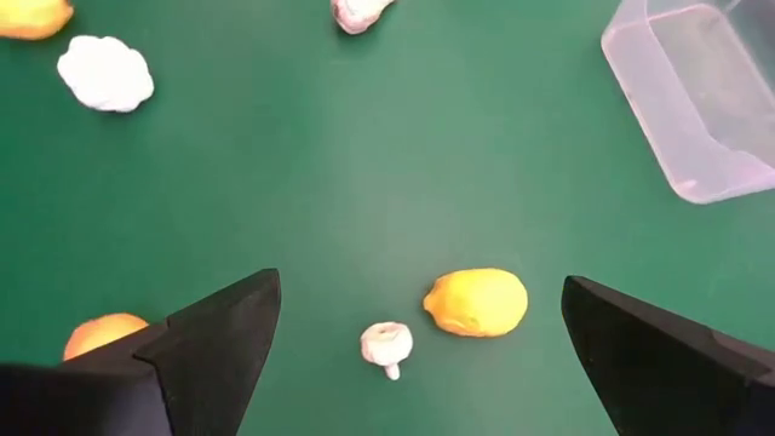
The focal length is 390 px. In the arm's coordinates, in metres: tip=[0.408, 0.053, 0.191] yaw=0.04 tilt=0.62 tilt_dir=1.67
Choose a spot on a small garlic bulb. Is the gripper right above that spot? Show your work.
Small garlic bulb: pixel (385, 338)
Where the gripper would land: (413, 313)
Offset right in the picture ≈ -0.020 m
Offset up in the picture ≈ -0.017 m
Picture right, in the arm's axes = (cos(yaw), sin(yaw)) = (cos(0.04), sin(0.04)) = (0.999, 0.040)
Picture up, in the arm's axes = (-sin(yaw), cos(yaw)) = (-0.040, 0.999)
Move = offset right × picture right + offset up × picture up = -0.020 × (0.999, 0.040) + (-0.017) × (-0.040, 0.999) = (-0.019, -0.018) m
Target = tip + move = (0.408, 0.053) + (-0.019, -0.018) = (0.389, 0.035) m
Distance to move = √((-0.019)² + (-0.018)²) = 0.026 m
Lined up (within 0.02 m)? 0.026 ≥ 0.02, so no
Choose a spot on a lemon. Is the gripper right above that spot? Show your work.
Lemon: pixel (475, 302)
Where the gripper would land: (413, 313)
Offset right in the picture ≈ 0.039 m
Offset up in the picture ≈ 0.005 m
Picture right, in the arm's axes = (cos(yaw), sin(yaw)) = (cos(0.04), sin(0.04)) = (0.999, 0.040)
Picture up, in the arm's axes = (-sin(yaw), cos(yaw)) = (-0.040, 0.999)
Move = offset right × picture right + offset up × picture up = 0.039 × (0.999, 0.040) + 0.005 × (-0.040, 0.999) = (0.039, 0.007) m
Target = tip + move = (0.408, 0.053) + (0.039, 0.007) = (0.447, 0.060) m
Distance to move = √(0.039² + 0.007²) = 0.040 m
Lined up (within 0.02 m)? 0.040 ≥ 0.02, so no
